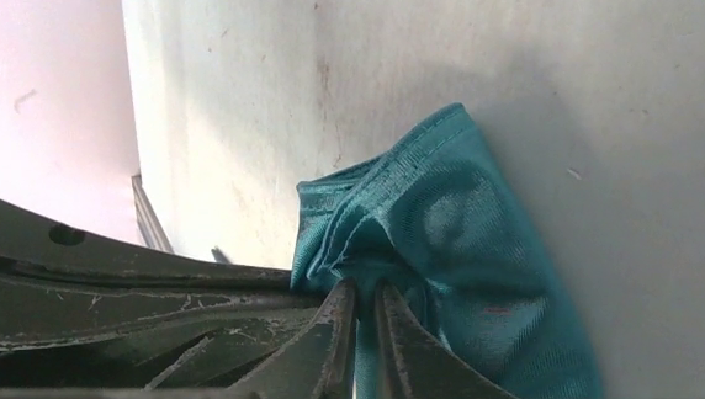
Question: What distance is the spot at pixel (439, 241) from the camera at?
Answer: Approximately 5.1 inches

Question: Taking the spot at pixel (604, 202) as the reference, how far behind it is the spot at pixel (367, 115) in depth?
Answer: Approximately 3.0 inches

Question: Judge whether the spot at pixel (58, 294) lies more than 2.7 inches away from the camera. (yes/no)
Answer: Yes

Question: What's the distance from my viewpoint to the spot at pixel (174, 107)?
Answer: Approximately 17.7 inches

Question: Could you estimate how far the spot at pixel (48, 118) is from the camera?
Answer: Approximately 27.3 inches

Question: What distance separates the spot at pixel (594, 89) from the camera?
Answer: Approximately 4.1 inches

